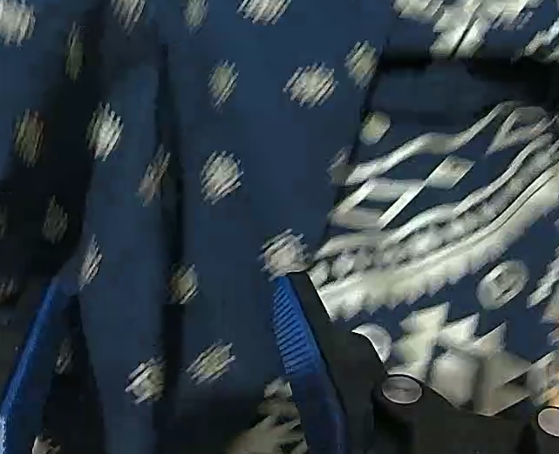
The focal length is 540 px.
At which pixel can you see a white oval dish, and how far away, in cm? I don't see a white oval dish.
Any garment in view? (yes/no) Yes.
